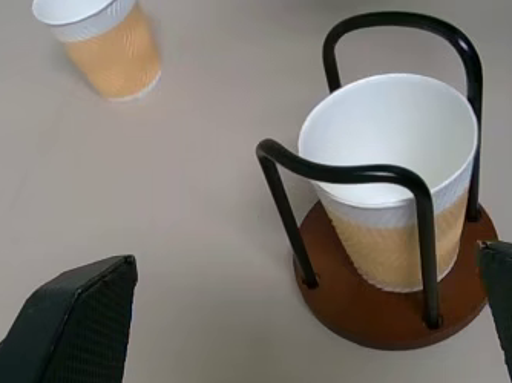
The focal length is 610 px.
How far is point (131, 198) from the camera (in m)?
0.383
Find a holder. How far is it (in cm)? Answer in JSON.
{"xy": [373, 330], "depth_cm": 28.0}
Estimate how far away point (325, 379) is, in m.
0.283
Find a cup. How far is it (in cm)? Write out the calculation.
Location: (89, 8)
Edges: (65, 46), (144, 16)
Size in pixels = sqrt((144 - 65)^2 + (46 - 16)^2) = 85 px
True size: about 5.6 cm
Distance = focal length * true size / size in pixels = 610 * 5.6 / 85 = 40.2 cm
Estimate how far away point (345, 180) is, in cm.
20.4
